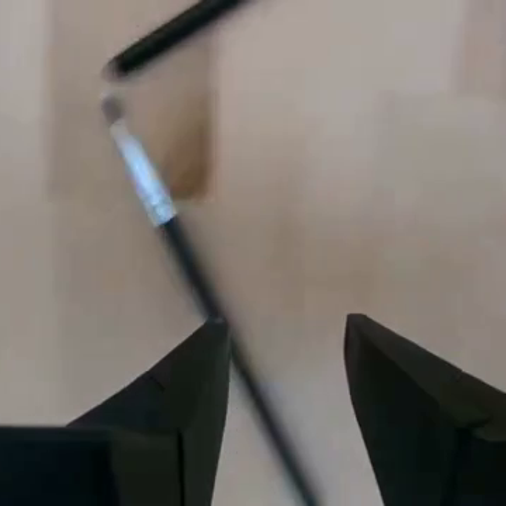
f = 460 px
Query: Gripper needs to go left or right to reach the stick located at [189, 274]?
Result: left
Query: Going 5 centimetres along the direction the fingers point: short of the stick located at [189, 274] still? Reply YES or NO.
Result: NO
